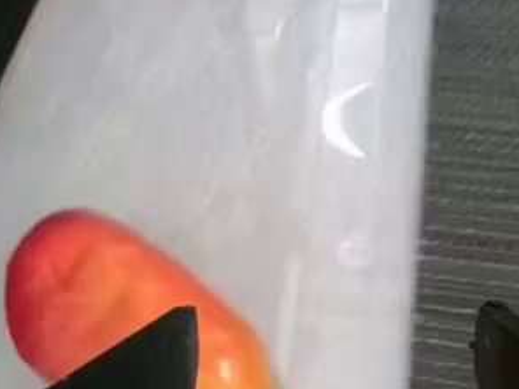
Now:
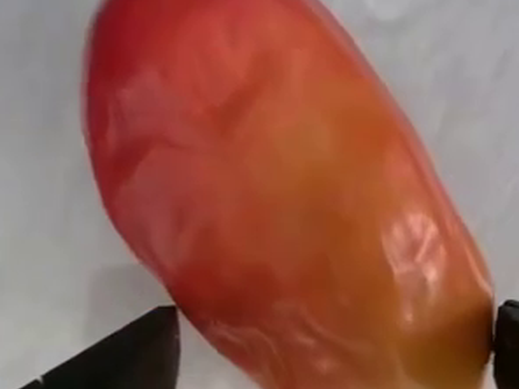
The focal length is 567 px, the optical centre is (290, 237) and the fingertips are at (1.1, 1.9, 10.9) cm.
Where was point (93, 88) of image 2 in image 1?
[7, 290]
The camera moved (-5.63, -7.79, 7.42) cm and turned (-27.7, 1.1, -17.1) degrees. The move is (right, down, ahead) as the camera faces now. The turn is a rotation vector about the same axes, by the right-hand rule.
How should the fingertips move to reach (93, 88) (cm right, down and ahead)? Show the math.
In image 1: (7, 290)
Lens distortion: small
Corrected for the turn = (7, 290) rotated by (27.7, -1.1, 17.1) degrees = (0, -97)
Parallax in y = -97 - 88 = -185 px
Pixels from centre = -97 - 237 = -334 px
Depth = (focal length * move down - pixels from centre * move ahead) / parallax = (567 * (-7.79) - (-334) * 7.42) / (-185) = (-4416.93 - (-2478.28)) / (-185) = -1938.65 / (-185) = 10.5 cm
Right of the camera = (x - centre x) * depth / focal length = (93 - 290) * 10.5 / 567 = -3.6 cm
Down from the camera = (y - centre y) * depth / focal length = (88 - 237) * 10.5 / 567 = -2.8 cm
From the fingertips = (right, down, depth) - fingertips = (-3.6, -2.8, 10.5) - (1.1, 1.9, 10.9) = (-4.7, -4.7, -0.4) cm
Would the fingertips close on that exact spot? no
